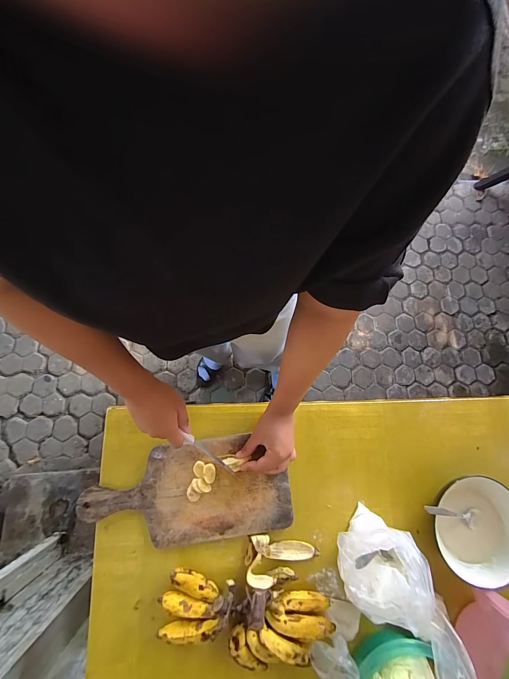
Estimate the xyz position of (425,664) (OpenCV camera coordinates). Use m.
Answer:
(0.270, 0.510, 0.474)

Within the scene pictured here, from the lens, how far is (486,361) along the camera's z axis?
57.68 inches

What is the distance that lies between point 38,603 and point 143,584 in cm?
64.0

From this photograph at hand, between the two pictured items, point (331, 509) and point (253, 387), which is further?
point (253, 387)

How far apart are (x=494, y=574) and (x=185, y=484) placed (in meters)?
0.575

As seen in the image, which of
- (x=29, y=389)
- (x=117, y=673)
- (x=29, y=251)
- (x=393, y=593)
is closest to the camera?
(x=29, y=251)

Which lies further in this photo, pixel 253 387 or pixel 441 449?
pixel 253 387

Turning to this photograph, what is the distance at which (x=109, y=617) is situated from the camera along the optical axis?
1.741 feet

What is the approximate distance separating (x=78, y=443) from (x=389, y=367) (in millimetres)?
1463

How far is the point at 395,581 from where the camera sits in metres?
0.465

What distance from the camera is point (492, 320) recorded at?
150.8 cm

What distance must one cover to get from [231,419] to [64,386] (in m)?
1.137

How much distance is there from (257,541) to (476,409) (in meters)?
0.515

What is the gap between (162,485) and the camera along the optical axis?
1.812 feet

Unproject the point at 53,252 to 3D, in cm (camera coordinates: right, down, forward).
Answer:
(-15.2, -6.6, 22.7)

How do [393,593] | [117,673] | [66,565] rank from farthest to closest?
[66,565] → [117,673] → [393,593]

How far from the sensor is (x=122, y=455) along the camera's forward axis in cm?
57.2

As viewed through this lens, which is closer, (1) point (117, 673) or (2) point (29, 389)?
(1) point (117, 673)

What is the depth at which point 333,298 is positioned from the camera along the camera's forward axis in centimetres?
35.5

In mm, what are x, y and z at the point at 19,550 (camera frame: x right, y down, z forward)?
(-902, 812, 1198)

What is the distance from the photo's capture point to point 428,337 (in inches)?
58.81

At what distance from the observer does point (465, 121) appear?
0.183 m

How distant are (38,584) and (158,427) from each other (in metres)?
0.982
